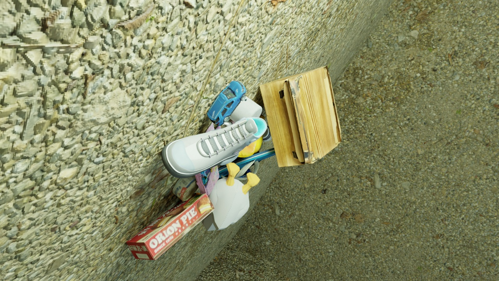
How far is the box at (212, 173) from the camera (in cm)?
102.7
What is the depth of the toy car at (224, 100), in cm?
86.8
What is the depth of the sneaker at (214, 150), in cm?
82.0
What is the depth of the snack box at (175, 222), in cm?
101.8
